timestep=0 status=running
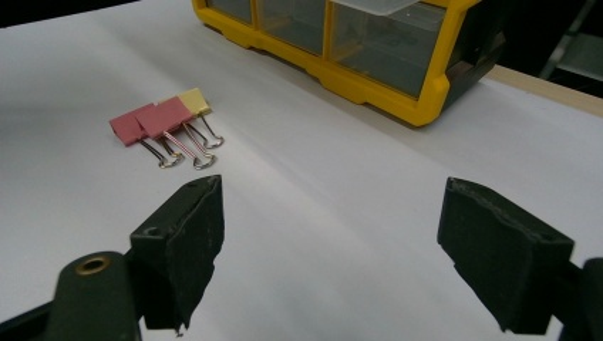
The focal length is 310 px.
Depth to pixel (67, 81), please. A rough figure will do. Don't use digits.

Thirty-six centimetres.

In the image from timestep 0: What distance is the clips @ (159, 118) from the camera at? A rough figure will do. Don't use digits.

Twenty-eight centimetres.

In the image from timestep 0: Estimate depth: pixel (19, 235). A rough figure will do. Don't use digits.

Twenty-one centimetres.

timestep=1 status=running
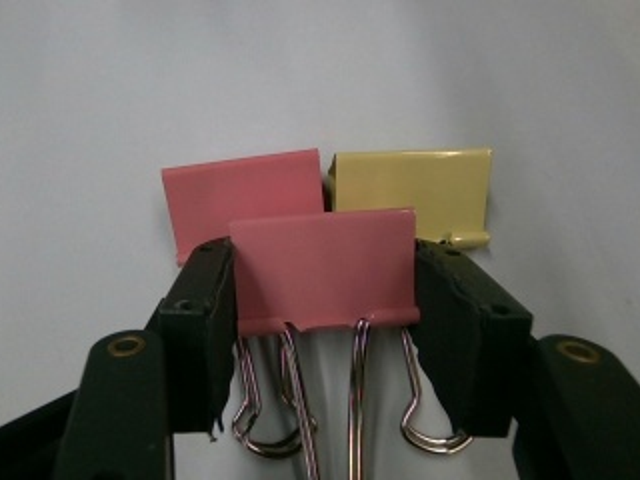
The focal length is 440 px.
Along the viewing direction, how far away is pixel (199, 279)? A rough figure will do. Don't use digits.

Eight centimetres.

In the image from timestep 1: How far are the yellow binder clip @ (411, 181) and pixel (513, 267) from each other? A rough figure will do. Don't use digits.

Four centimetres.

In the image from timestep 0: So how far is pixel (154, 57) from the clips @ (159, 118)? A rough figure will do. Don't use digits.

Eighteen centimetres.

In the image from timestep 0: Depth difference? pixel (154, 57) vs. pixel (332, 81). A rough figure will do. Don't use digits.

Seven centimetres.

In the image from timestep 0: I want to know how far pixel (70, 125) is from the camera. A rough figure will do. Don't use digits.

Thirty centimetres.

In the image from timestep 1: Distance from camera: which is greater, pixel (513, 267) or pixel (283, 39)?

Pixel (283, 39).

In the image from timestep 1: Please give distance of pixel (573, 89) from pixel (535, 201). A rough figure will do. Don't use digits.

Five centimetres.

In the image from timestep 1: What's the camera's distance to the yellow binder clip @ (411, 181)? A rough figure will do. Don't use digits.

Eleven centimetres.

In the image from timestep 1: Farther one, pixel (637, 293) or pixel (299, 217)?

Pixel (637, 293).

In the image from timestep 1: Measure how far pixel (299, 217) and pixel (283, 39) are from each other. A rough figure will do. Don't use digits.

Ten centimetres.

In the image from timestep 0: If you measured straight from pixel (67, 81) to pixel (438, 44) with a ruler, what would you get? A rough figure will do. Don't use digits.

Forty centimetres.

